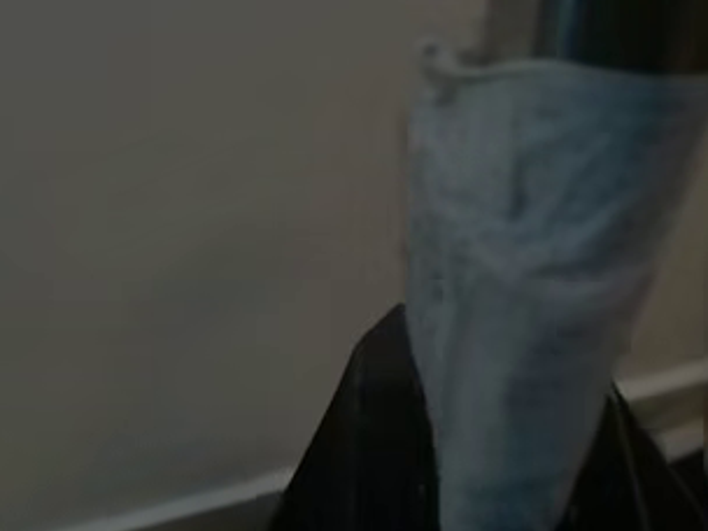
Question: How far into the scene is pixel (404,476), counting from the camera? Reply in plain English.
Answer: Close to 0.068 meters.

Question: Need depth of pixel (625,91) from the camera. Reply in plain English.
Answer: Roughly 0.062 meters.

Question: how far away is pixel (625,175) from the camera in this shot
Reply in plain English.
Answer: It's roughly 0.064 meters from the lens.

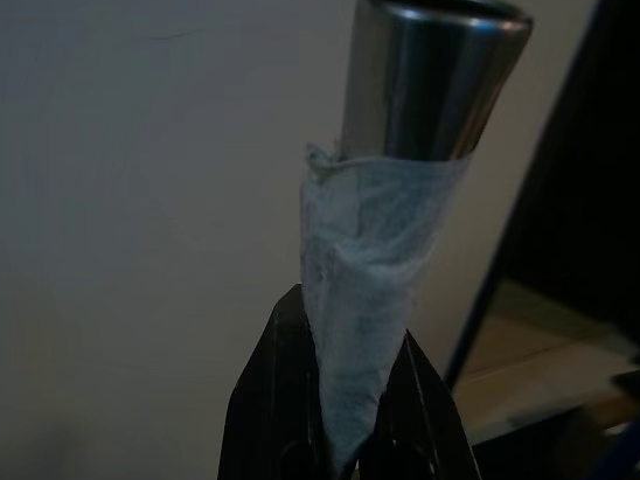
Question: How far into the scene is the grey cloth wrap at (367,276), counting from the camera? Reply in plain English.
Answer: Close to 0.060 meters.

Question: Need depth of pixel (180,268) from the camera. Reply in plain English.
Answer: Roughly 0.384 meters.

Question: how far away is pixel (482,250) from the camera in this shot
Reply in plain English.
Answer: It's roughly 0.589 meters from the lens.

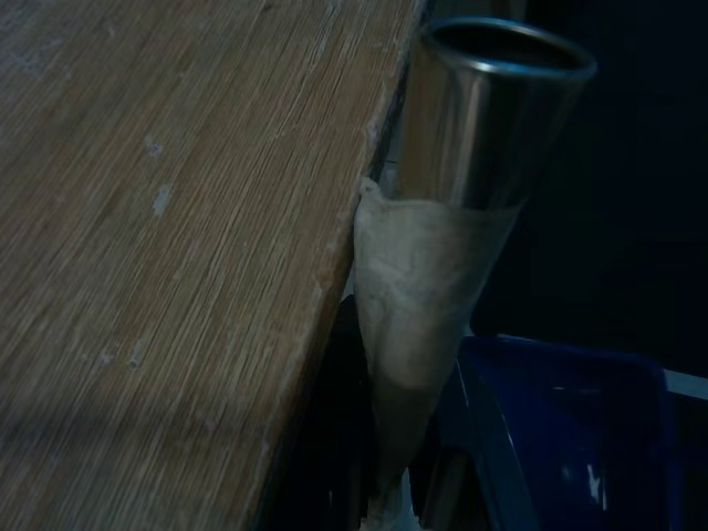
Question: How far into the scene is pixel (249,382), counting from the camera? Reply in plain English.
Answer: Close to 0.066 meters.

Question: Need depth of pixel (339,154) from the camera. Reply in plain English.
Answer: Roughly 0.083 meters.

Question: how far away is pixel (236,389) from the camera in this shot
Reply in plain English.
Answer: It's roughly 0.066 meters from the lens.

